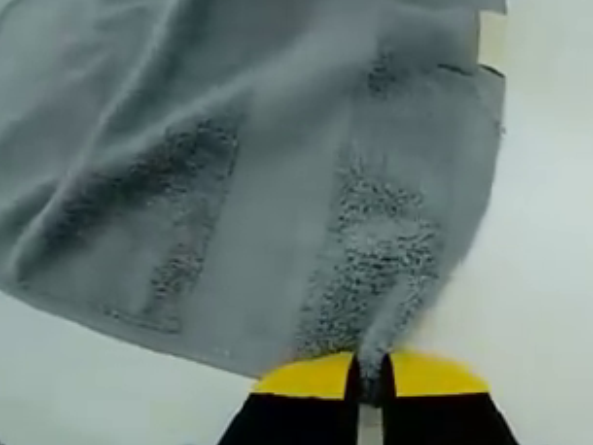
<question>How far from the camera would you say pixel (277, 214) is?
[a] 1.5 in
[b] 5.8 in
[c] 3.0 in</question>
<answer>b</answer>
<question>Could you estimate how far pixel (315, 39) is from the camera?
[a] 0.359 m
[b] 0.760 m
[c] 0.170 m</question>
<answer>c</answer>
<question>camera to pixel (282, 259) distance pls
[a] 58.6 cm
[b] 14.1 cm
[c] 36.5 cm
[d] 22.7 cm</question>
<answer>b</answer>
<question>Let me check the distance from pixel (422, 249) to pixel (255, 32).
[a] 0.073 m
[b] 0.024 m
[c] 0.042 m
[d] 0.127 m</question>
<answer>d</answer>
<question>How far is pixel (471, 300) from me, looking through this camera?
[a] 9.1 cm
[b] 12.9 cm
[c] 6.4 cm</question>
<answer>b</answer>
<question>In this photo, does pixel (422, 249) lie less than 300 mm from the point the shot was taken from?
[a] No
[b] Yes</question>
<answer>b</answer>
